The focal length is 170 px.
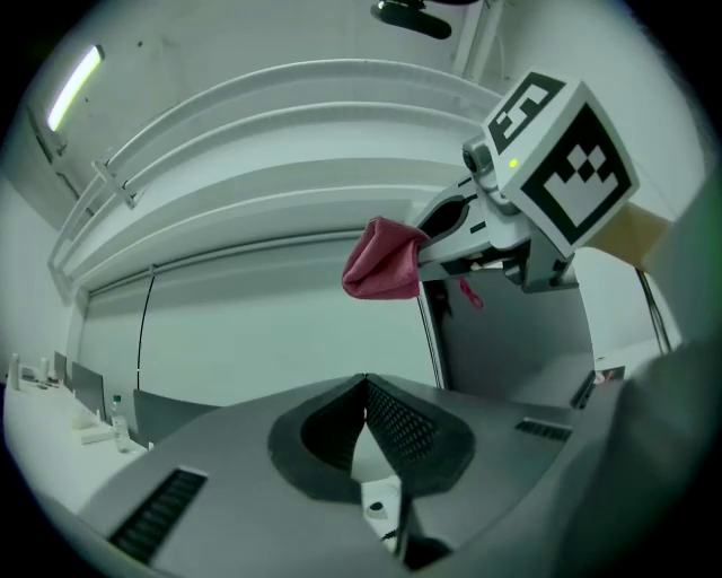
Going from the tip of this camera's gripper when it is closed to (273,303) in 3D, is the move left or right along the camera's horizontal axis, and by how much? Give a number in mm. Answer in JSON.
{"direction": "left", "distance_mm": 424}

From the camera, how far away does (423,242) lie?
0.149 m

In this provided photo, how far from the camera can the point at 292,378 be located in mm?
643

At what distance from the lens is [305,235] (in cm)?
88.9

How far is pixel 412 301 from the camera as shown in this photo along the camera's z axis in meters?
0.791

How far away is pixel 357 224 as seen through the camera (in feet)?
2.914

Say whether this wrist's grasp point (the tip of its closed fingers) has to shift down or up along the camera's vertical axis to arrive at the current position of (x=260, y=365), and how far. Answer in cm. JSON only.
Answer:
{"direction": "down", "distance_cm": 28.5}

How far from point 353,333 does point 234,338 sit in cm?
57.7

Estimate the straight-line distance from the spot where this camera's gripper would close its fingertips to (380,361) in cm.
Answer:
63.5

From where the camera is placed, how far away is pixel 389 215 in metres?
0.854

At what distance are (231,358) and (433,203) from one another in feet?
3.066

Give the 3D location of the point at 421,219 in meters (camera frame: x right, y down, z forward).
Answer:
(0.067, -0.077, 0.174)

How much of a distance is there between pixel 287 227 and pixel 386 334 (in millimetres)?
737

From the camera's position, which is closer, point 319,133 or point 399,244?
point 399,244

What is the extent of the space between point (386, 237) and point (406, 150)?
1.022 metres

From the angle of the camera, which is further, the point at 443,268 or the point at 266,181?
the point at 266,181

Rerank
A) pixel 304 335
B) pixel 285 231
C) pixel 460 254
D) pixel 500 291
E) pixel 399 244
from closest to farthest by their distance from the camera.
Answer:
pixel 460 254, pixel 399 244, pixel 500 291, pixel 304 335, pixel 285 231

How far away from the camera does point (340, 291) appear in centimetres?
79.7

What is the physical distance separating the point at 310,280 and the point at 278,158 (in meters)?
0.692

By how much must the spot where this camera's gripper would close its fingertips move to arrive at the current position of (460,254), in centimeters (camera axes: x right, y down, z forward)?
(6.6, -7.9, 0.3)

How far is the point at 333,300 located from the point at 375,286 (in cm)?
65.3

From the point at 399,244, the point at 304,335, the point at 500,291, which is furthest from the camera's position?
the point at 304,335

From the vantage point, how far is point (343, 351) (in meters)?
0.696

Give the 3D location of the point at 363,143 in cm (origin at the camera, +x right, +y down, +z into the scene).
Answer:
(2.0, -82.3, 79.3)

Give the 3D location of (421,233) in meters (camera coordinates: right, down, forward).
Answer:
(0.056, -0.051, 0.146)

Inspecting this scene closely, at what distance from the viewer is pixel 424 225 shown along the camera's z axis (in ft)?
0.550

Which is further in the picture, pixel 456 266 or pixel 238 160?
pixel 238 160
